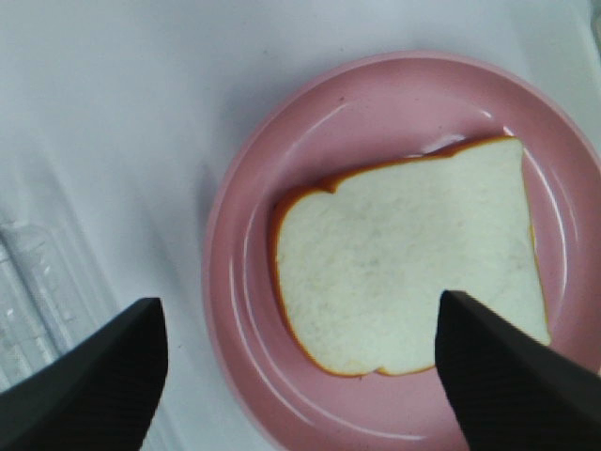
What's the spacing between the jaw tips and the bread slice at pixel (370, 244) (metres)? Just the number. 0.102
